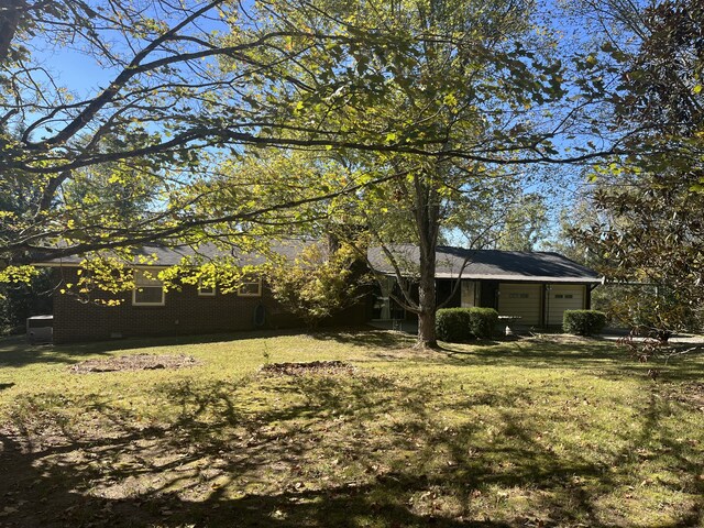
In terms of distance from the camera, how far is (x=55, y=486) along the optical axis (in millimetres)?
4734

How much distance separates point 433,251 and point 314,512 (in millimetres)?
12694

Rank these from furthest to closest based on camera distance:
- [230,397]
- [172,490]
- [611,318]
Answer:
[230,397] > [611,318] > [172,490]

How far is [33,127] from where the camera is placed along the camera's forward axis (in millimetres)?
5539

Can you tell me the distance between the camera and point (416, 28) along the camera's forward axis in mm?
13031

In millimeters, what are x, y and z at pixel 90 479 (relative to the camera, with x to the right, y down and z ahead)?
(-2475, 2037, 4891)

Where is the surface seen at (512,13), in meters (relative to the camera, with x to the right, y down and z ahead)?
(4.24, -6.62, 13.66)

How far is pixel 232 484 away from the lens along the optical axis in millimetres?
4707

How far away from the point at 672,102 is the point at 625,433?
12.6 feet

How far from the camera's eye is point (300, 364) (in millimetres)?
12344

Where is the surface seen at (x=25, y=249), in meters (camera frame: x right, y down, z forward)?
(-3.56, -0.16, 5.63)

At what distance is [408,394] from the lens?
831 cm

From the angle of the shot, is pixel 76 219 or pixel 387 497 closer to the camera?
pixel 387 497

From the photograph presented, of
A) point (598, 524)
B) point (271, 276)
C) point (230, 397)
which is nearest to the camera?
point (598, 524)

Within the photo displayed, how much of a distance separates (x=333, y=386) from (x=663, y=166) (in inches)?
255

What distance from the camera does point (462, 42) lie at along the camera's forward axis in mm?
5840

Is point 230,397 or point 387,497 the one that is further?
point 230,397

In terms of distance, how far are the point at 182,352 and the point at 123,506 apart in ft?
37.7

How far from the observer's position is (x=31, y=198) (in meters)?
9.19

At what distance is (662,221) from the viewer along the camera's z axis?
16.8 ft

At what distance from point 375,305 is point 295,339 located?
6.73 meters

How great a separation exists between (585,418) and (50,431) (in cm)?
684

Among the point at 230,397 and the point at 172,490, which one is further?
the point at 230,397
